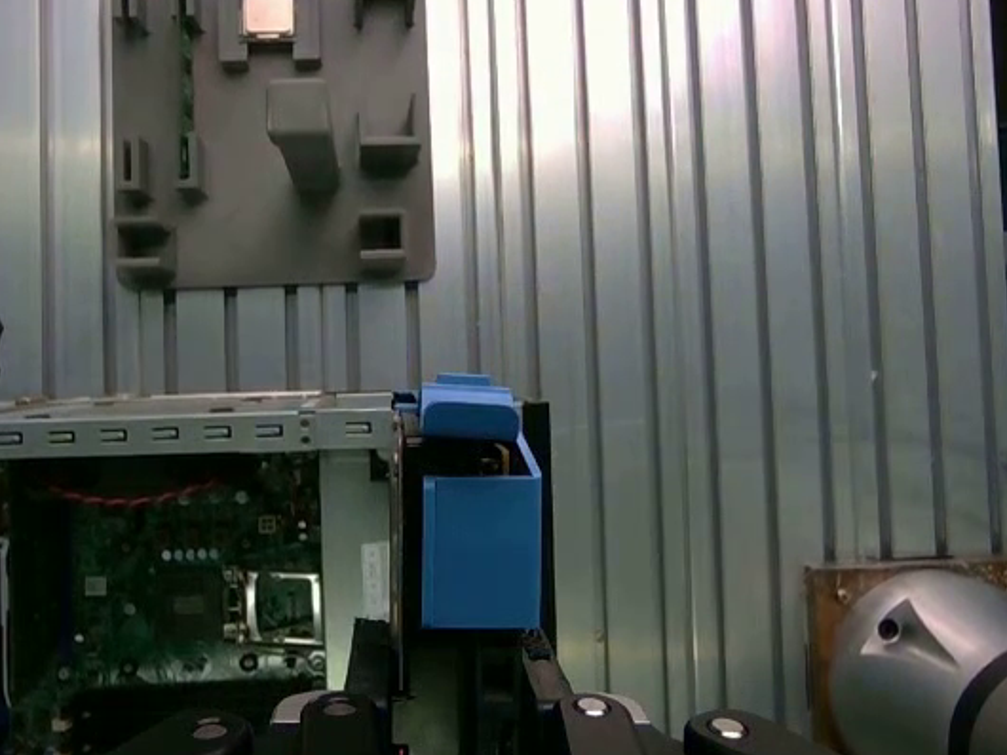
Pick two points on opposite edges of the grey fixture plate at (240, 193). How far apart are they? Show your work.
Actual size ≈ 20.3 cm
Edge pixels: (115, 124), (428, 113)
Size in the image = √((428 - 115)² + (124 - 113)²) = 313 px
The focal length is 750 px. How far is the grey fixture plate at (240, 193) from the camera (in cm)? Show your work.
Distance = focal length · actual size / size in the image = 750 · 20.3 / 313 = 48.6 cm
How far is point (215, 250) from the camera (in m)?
0.48
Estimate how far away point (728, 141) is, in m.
0.51
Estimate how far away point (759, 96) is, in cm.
51.4
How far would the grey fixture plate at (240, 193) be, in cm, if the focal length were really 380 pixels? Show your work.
Distance = focal length · actual size / size in the image = 380 · 20.3 / 313 = 24.6 cm
